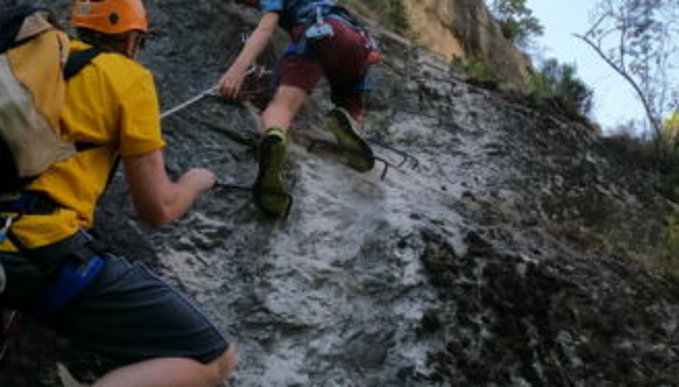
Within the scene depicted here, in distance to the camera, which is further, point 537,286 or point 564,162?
point 564,162

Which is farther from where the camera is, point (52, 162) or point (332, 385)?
point (332, 385)

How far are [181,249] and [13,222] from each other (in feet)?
4.93

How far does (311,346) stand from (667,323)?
198cm

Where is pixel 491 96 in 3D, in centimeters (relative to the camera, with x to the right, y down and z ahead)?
(121, -78, 817)

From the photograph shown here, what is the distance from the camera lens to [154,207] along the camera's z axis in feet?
12.4

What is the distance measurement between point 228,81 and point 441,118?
2.48m

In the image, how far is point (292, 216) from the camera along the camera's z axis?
512cm

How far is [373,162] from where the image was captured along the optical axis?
590cm

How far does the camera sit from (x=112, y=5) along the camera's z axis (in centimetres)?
391

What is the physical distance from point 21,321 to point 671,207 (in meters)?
5.70

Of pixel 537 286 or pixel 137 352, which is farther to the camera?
pixel 537 286

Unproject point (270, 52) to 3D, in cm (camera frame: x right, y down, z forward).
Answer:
(-47, -96, 694)

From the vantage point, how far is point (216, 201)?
5.01 meters

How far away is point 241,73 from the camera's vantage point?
18.3 feet

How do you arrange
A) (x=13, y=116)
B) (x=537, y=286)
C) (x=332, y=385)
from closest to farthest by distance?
(x=13, y=116) < (x=332, y=385) < (x=537, y=286)

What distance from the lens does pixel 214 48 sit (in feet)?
20.8

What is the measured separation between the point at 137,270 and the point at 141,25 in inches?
40.0

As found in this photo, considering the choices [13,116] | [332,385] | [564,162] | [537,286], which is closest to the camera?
[13,116]

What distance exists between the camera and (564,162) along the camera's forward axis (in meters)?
7.83

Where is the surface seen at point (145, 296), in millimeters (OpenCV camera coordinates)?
(-657, 348, 3520)

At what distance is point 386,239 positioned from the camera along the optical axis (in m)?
4.96

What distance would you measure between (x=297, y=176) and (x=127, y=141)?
1.91m
